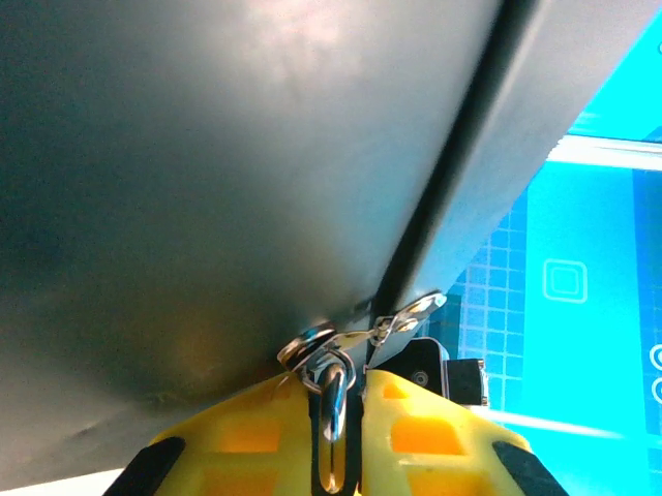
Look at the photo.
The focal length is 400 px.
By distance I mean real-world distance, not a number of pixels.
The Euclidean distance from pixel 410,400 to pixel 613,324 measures 0.766 metres.
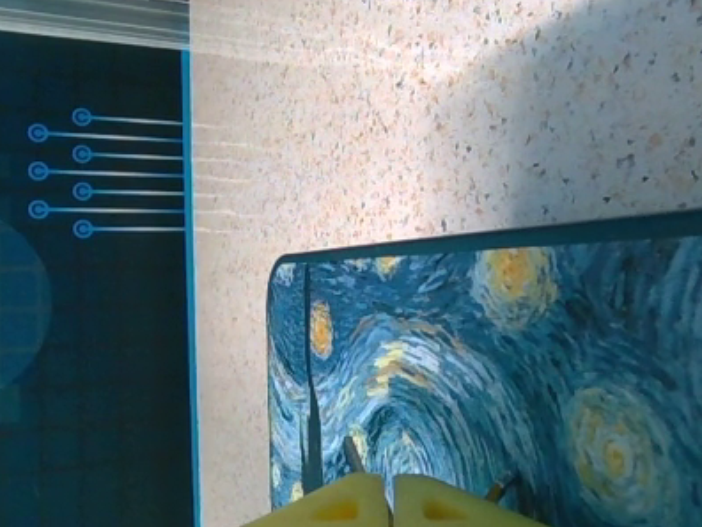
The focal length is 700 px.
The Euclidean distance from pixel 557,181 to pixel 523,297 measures 0.109 metres.
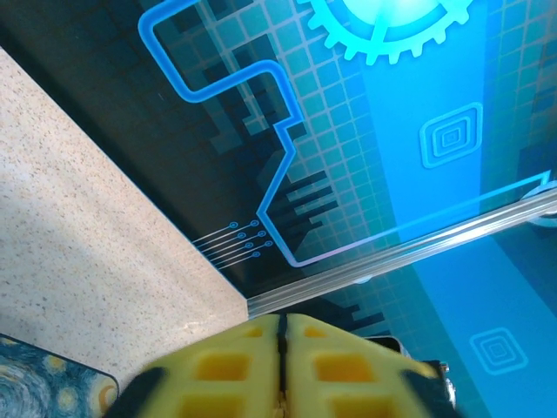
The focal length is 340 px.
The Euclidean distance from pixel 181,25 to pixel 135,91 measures 0.114 metres.
